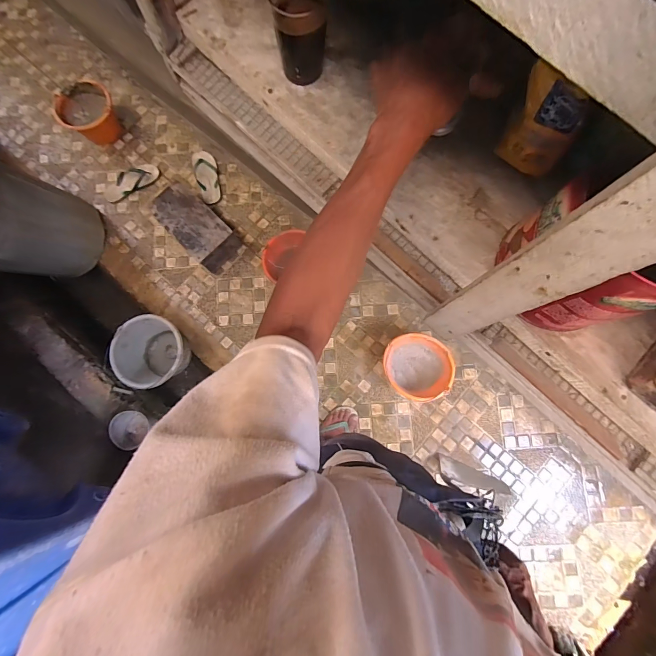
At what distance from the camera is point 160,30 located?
46.3cm

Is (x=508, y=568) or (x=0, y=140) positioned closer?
(x=508, y=568)

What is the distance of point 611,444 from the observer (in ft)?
1.402

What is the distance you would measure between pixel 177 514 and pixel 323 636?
0.077 m

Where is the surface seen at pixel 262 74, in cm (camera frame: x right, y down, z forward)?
(-8.5, -33.2, 45.2)

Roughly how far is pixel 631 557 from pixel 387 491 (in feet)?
5.048

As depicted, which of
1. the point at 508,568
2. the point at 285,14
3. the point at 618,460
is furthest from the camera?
the point at 508,568

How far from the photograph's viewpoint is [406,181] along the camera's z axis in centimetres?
44.1

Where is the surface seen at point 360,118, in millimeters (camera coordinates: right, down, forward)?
(42, -270, 446)

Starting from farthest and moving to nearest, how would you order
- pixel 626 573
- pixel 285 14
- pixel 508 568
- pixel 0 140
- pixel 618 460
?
pixel 0 140
pixel 626 573
pixel 508 568
pixel 618 460
pixel 285 14

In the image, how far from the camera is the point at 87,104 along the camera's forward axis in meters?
1.449

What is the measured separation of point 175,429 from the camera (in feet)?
0.674

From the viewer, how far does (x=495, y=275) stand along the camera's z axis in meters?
0.300

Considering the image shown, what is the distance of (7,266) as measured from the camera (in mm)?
1158

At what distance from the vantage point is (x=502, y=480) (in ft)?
4.307

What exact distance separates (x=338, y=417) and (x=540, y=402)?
0.967 metres

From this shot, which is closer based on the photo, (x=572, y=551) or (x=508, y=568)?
(x=508, y=568)

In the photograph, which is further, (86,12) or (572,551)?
(86,12)

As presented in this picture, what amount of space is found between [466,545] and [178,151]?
5.736ft

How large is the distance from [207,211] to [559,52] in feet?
4.515

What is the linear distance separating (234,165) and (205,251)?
0.443 metres

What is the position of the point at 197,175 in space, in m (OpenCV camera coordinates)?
(-0.569, -0.664, 1.507)

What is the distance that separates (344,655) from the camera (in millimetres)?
134
